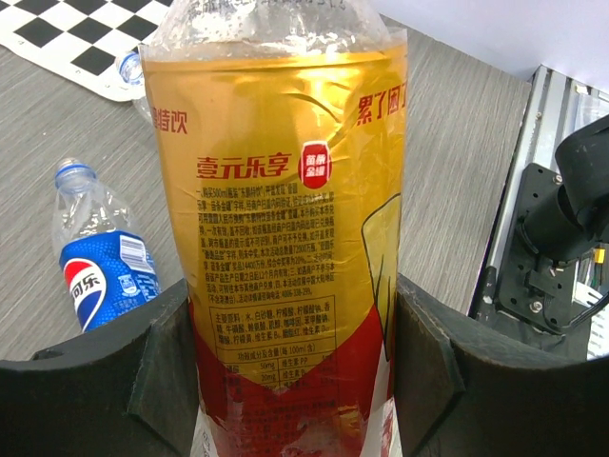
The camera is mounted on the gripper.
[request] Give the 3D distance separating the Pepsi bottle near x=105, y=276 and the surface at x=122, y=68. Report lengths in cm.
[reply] 23.2
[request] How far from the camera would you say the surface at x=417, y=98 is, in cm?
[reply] 51.4
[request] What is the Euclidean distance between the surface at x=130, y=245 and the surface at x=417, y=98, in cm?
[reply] 38.3
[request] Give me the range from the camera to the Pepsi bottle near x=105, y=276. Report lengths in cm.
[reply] 28.0
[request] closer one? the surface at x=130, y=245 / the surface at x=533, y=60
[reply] surface at x=130, y=245
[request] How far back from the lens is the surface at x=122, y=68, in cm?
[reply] 40.4
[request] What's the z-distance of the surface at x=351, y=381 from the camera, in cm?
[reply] 10.5
